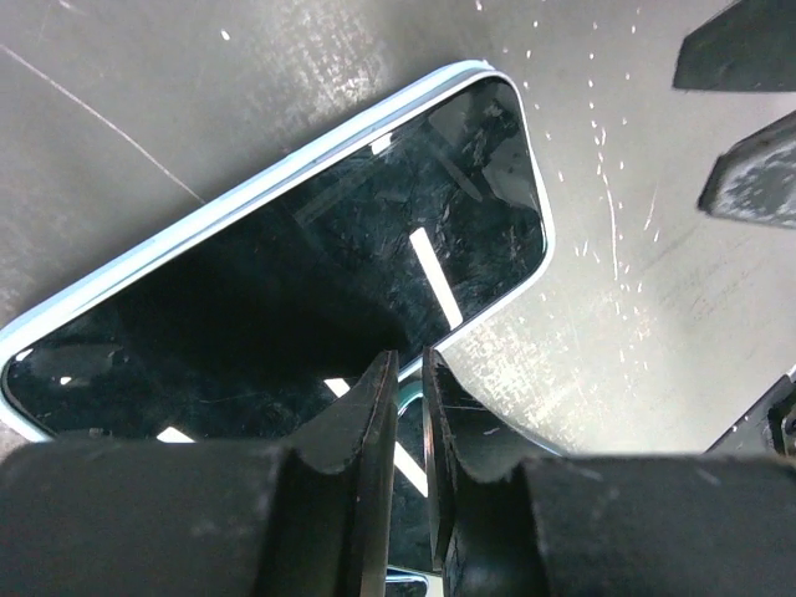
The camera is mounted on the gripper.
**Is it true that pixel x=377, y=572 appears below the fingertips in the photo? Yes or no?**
Yes.

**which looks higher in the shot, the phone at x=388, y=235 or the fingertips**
The phone at x=388, y=235.

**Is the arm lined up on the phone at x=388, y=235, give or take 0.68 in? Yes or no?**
No

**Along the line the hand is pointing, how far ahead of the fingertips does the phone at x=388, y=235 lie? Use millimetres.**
Approx. 20 mm.

